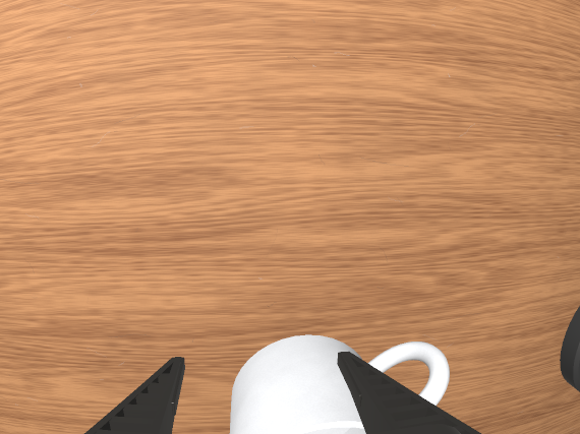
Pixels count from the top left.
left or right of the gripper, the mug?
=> right
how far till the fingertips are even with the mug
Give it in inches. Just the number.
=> 0.4
